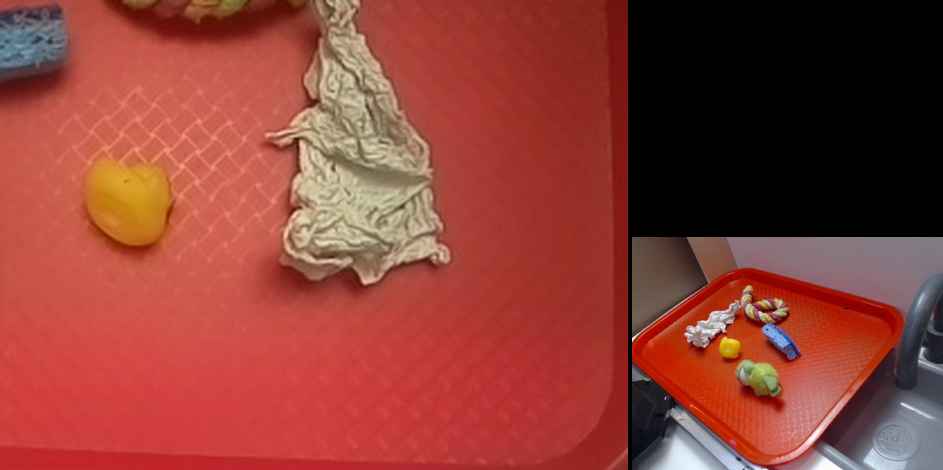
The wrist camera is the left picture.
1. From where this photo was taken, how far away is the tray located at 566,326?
The depth is 31.3 cm.
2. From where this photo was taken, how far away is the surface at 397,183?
The depth is 29.8 cm.
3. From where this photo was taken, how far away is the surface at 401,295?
The depth is 29.9 cm.
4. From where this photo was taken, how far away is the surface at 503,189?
The depth is 31.5 cm.
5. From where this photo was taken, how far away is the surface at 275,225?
The depth is 29.3 cm.
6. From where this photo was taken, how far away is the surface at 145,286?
The depth is 27.7 cm.
